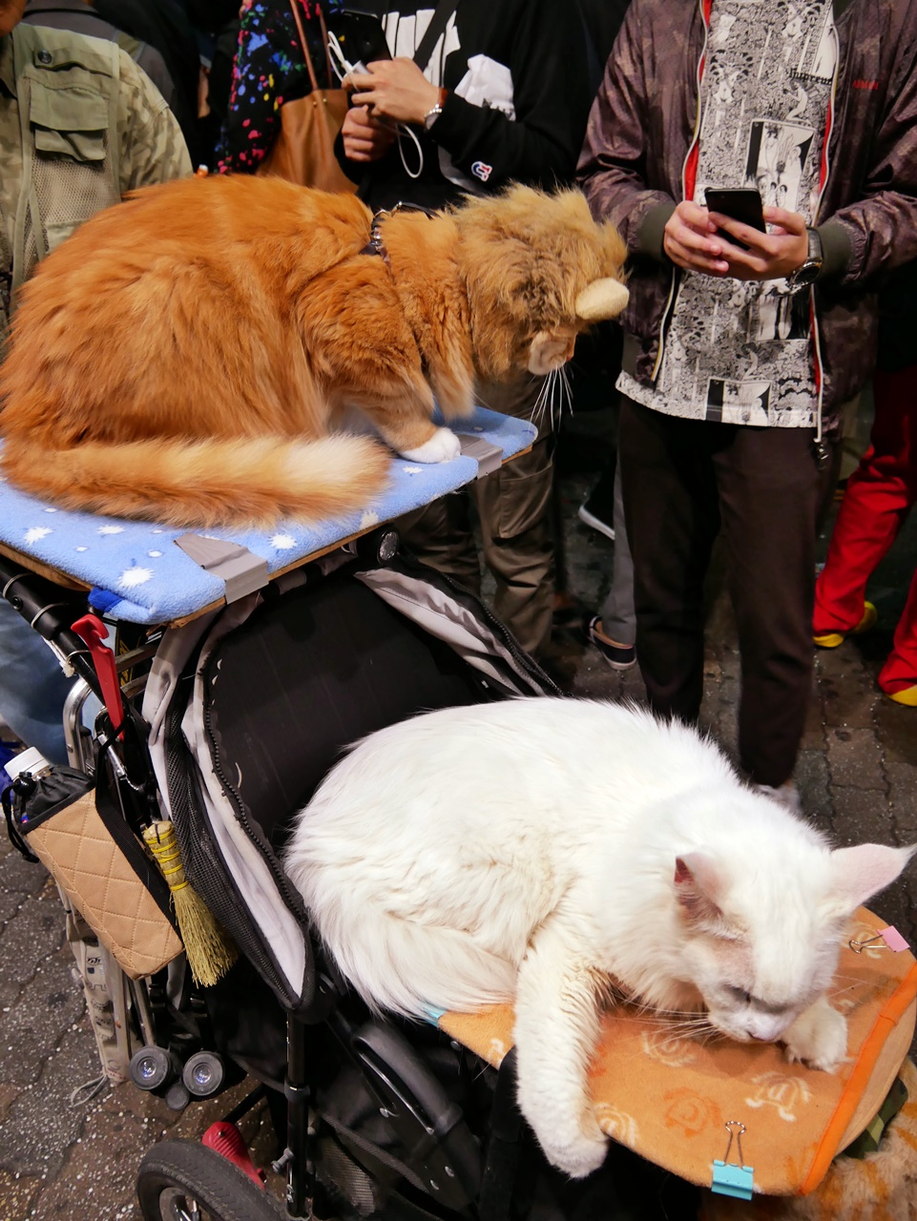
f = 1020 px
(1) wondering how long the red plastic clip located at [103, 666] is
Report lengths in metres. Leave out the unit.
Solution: 0.123
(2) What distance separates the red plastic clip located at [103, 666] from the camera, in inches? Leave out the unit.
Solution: 38.7
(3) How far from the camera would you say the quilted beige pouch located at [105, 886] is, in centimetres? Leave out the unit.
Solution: 106.8
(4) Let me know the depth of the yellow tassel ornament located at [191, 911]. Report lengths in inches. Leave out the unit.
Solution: 41.8
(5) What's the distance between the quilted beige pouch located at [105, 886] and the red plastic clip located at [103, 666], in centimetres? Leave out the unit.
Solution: 25.3
